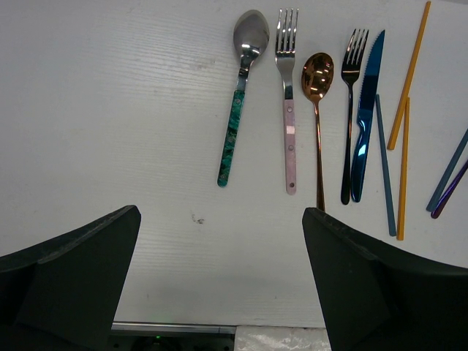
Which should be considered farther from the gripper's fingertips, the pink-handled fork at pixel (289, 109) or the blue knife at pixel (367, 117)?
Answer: blue knife
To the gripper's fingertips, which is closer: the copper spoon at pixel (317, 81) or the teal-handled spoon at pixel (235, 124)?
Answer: teal-handled spoon
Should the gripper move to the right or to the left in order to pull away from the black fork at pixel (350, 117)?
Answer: left
